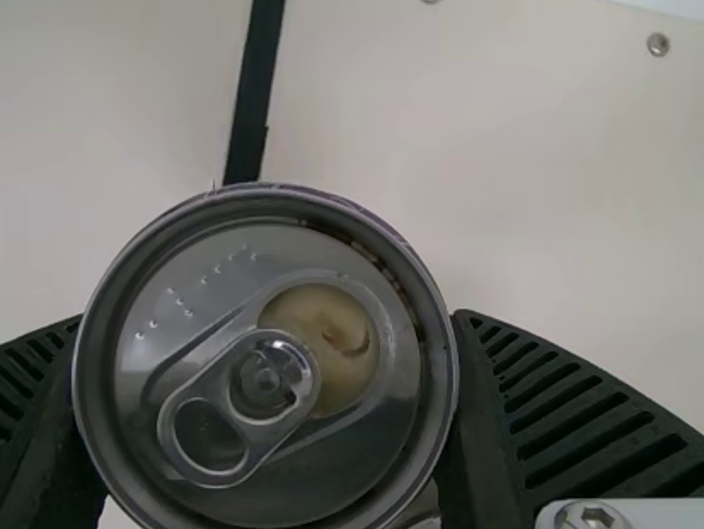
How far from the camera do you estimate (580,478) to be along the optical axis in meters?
0.077

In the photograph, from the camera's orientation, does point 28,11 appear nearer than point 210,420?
No

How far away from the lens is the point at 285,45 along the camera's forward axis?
366 millimetres

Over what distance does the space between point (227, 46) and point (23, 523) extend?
32.5cm

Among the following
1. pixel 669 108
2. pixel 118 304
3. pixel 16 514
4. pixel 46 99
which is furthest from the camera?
pixel 669 108

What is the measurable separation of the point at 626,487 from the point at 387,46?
33.4 centimetres

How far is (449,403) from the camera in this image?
9.4 cm

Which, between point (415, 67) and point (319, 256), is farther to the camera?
point (415, 67)

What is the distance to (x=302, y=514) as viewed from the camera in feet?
0.306

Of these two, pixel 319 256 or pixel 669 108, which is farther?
pixel 669 108

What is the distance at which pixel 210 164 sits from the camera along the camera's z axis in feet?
1.157

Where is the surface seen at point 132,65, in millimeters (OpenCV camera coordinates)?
(-116, -105, 351)

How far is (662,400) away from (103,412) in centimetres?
36.4

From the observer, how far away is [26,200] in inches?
13.19

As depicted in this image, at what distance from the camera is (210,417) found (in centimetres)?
9.1

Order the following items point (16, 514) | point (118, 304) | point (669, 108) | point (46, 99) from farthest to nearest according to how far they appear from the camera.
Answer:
point (669, 108) > point (46, 99) > point (118, 304) > point (16, 514)

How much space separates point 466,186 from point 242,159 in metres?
0.123

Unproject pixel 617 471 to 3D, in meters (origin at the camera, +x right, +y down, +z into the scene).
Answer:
(0.031, 0.024, 0.078)

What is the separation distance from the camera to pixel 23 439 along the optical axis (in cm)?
8.3

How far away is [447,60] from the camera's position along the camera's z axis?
0.381m

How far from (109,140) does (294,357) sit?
291 millimetres

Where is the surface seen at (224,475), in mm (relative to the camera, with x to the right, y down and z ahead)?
(-17, 29, 90)

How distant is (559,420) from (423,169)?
0.966 feet
